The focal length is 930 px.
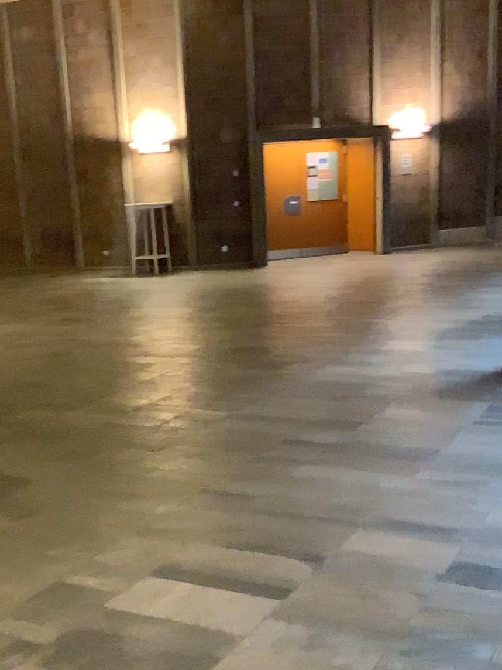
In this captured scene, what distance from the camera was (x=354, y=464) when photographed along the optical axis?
16.1ft

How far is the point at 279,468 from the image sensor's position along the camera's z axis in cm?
488

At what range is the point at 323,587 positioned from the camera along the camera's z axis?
3.46 metres

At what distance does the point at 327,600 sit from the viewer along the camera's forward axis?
11.0 ft

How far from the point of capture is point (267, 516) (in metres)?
4.22

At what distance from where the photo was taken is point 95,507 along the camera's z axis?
4404 mm
